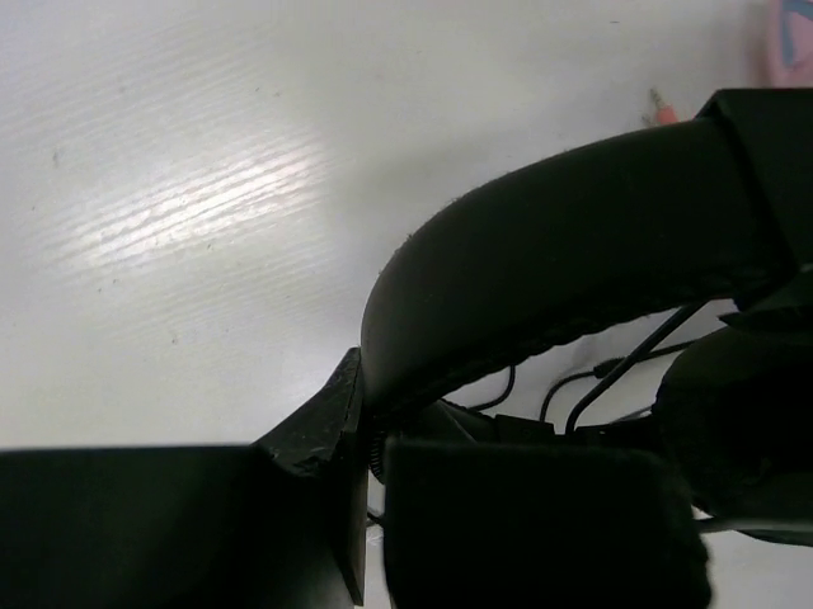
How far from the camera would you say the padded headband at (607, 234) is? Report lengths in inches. 2.6 in
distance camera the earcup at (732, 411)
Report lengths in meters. 0.160 m
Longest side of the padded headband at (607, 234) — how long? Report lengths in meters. 0.069 m
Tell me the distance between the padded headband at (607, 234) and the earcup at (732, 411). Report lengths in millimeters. 130 mm
